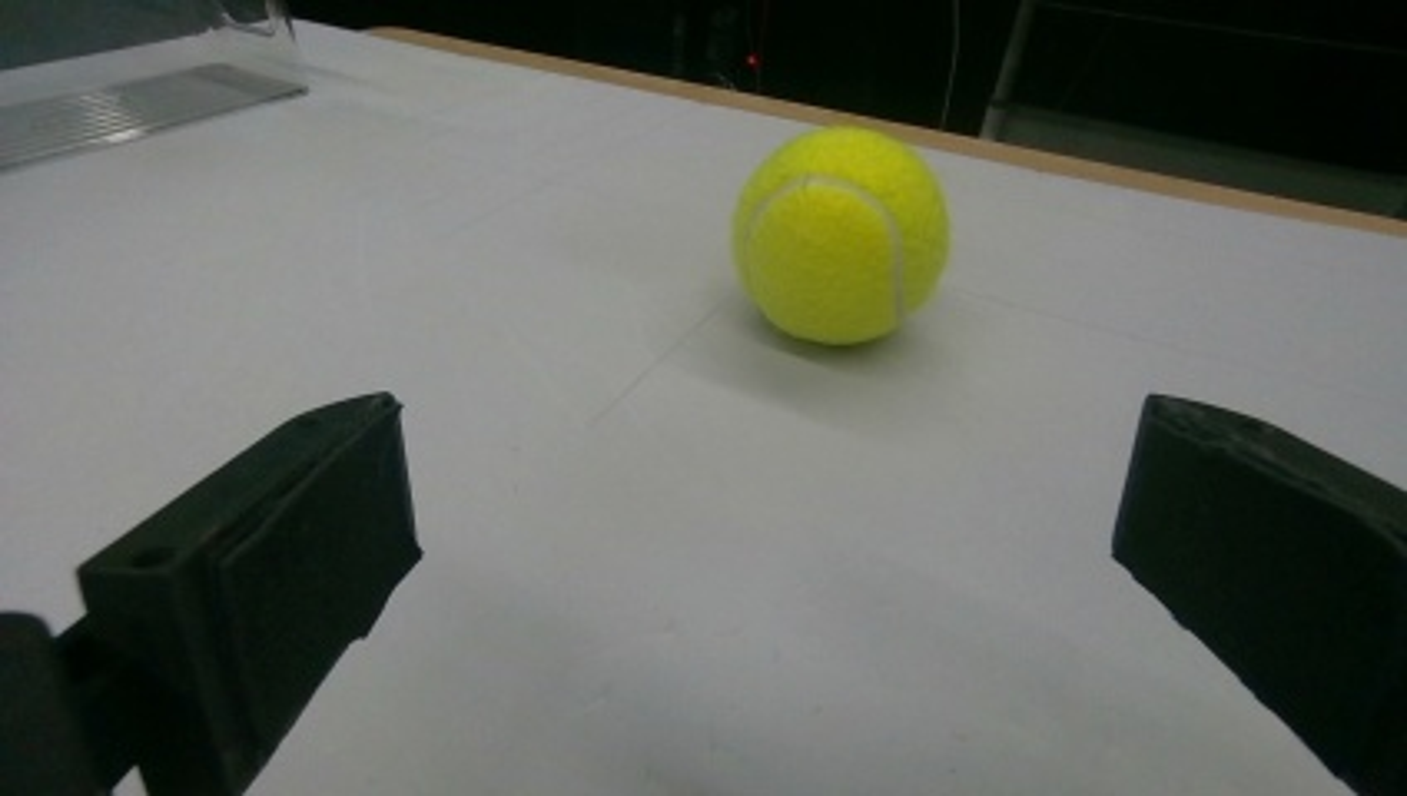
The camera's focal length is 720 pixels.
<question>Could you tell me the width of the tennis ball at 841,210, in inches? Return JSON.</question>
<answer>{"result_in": 2.4}</answer>
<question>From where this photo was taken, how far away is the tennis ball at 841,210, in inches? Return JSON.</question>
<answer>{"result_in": 7.8}</answer>
